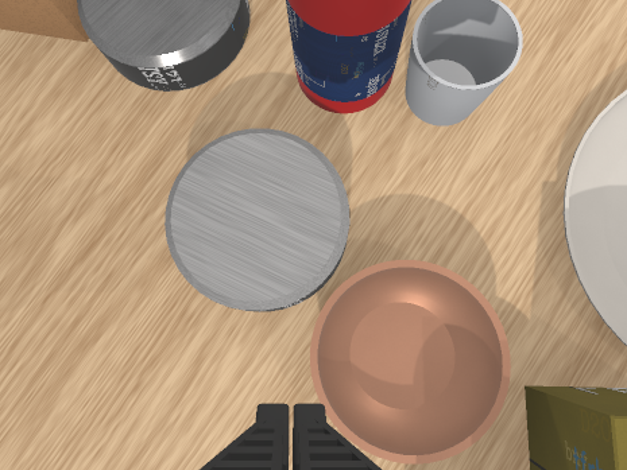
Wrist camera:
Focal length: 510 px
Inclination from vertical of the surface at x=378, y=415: 48°
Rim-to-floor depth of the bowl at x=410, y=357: 0.8 inches
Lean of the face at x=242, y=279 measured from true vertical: 90°
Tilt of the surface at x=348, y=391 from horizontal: 43°
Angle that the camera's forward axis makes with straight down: 9°
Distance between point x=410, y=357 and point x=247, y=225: 3.9 inches
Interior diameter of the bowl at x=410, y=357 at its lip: 3.1 inches
